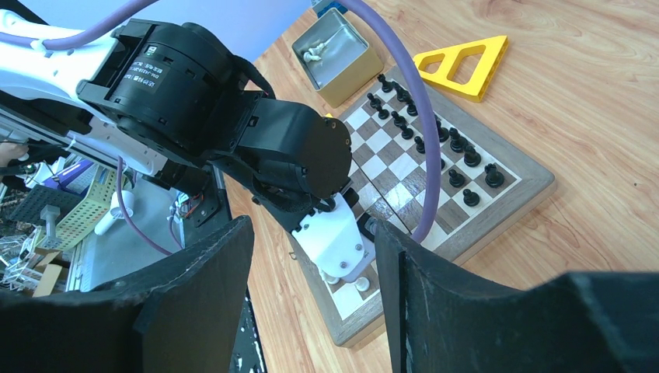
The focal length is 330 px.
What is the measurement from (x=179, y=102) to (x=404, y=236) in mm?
161

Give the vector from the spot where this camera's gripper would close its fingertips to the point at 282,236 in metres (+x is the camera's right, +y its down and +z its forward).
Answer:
(-0.062, 0.064, 0.374)

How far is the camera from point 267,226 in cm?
55.3

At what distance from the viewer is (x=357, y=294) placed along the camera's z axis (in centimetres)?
38.0

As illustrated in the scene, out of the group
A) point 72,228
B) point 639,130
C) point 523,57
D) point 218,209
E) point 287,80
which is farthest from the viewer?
point 72,228

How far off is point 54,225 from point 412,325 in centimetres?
113.1

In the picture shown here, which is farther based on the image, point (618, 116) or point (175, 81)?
point (618, 116)

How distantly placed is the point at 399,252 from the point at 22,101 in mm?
414

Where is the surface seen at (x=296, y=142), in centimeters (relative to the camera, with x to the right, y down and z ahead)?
(-1.8, -2.5, 20.0)

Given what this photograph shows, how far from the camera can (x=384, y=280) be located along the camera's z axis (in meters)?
0.122

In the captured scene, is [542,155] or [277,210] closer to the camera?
[277,210]

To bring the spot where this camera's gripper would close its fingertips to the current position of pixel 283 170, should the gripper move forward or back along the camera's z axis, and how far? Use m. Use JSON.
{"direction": "forward", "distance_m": 0.075}

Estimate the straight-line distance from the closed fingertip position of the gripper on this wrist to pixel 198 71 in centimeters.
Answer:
13.1

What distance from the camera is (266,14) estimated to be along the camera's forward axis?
0.806 m

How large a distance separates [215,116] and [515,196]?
0.947 feet

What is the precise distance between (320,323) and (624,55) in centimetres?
45.6

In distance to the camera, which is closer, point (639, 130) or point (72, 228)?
point (639, 130)

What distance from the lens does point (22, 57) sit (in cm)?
24.6

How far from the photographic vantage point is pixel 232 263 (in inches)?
4.61

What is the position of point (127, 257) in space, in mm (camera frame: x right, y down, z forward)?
(-464, 171, 774)

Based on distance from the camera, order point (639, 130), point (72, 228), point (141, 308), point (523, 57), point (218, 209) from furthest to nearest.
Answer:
point (72, 228)
point (218, 209)
point (523, 57)
point (639, 130)
point (141, 308)

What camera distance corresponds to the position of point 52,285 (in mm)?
2515

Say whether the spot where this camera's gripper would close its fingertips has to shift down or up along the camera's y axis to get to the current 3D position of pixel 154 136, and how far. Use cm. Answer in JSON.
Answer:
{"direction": "up", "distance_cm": 4.8}

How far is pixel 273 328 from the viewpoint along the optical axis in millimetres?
456

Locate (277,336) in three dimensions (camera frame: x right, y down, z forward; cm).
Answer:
(-6.6, 20.5, 44.9)

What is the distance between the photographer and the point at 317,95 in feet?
2.084

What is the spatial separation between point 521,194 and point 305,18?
672mm
